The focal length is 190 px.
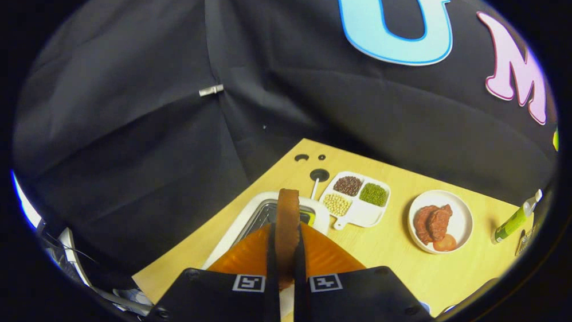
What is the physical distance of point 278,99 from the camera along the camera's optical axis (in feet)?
2.25

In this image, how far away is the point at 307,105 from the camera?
624mm

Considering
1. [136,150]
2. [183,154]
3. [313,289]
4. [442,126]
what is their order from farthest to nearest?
[183,154] → [136,150] → [442,126] → [313,289]

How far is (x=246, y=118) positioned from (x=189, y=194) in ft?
1.59

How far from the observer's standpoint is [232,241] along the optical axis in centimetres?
21.1

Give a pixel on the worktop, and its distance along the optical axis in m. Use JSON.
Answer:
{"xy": [404, 267], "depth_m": 0.263}

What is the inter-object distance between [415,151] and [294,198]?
0.50 meters

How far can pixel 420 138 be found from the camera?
0.44m

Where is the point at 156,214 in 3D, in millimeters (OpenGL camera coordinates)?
(-575, -282, -657)

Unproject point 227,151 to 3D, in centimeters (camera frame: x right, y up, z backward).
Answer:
(-28.2, 5.3, -88.1)

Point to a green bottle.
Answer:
[516, 221]

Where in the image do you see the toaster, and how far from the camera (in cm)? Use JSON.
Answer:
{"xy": [259, 214], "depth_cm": 25.0}

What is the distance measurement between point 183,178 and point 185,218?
234 millimetres

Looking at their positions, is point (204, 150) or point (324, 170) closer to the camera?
point (324, 170)

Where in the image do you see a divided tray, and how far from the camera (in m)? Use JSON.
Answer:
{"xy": [360, 209], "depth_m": 0.396}

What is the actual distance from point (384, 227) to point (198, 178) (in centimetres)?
76.4

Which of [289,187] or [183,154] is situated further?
[183,154]

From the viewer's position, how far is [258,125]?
845mm

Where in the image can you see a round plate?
(460,214)

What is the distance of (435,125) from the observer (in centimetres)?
38.1

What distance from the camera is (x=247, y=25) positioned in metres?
0.51

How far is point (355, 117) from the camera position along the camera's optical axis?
1.772 ft
